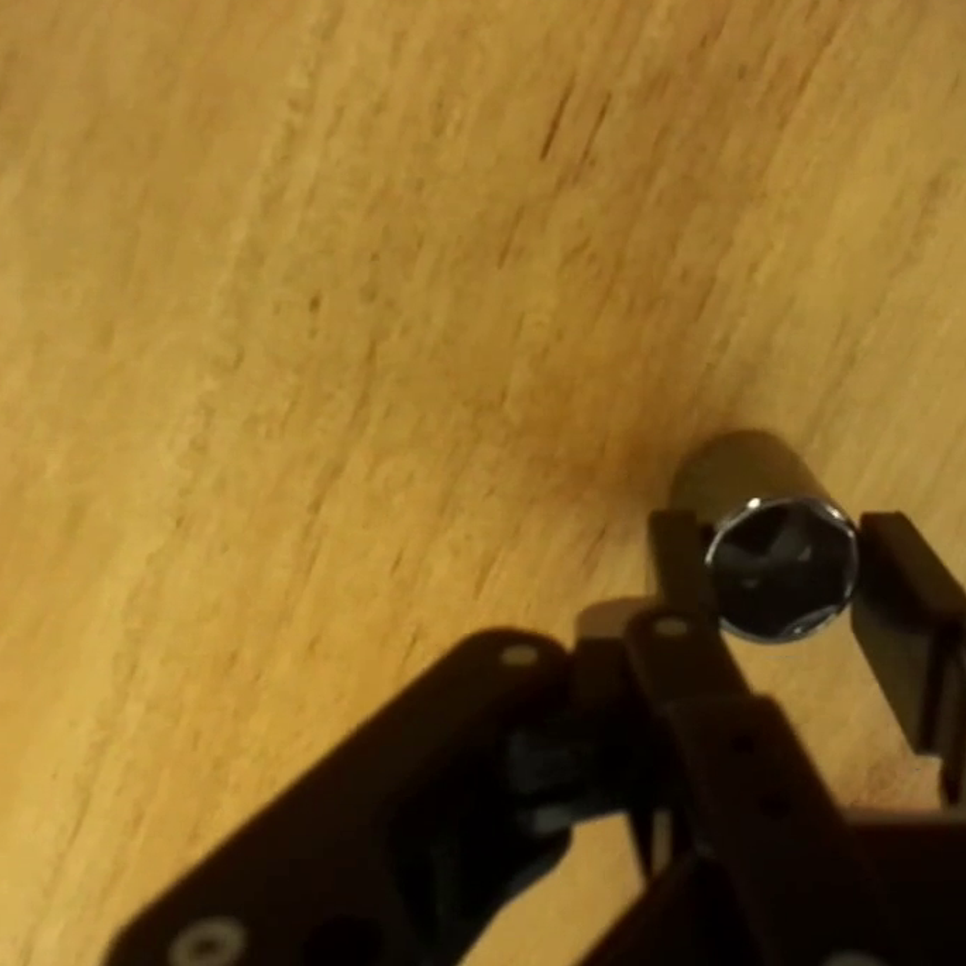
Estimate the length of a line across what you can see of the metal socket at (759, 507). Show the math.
Physical size ≈ 3.6 cm
Opposite edges: (728, 433), (812, 632)
Size in pixels = √((812 − 728)² + (632 − 433)²) = 216 px
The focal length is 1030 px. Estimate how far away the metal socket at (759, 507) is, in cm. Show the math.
Depth = focal length × physical size ÷ size in pixels = 1030 × 3.6 ÷ 216 = 17.2 cm
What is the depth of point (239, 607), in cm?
17.8
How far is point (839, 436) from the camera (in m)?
0.183
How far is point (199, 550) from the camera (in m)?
0.173
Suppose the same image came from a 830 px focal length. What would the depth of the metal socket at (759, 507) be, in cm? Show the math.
Depth = focal length × physical size ÷ size in pixels = 830 × 3.6 ÷ 216 = 13.8 cm
